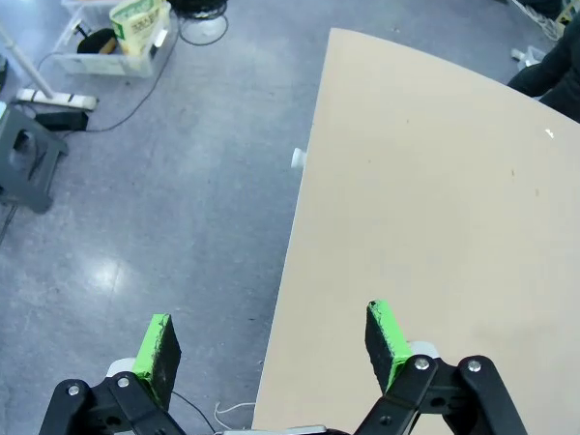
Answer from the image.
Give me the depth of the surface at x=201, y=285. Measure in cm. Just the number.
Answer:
131.5
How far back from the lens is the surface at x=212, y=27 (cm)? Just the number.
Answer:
161.4
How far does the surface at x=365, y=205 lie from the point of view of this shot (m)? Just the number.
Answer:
0.424
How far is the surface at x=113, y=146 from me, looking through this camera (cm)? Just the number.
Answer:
143.6
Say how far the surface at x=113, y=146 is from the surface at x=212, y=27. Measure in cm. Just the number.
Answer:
79.4
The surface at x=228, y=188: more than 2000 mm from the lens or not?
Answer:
no
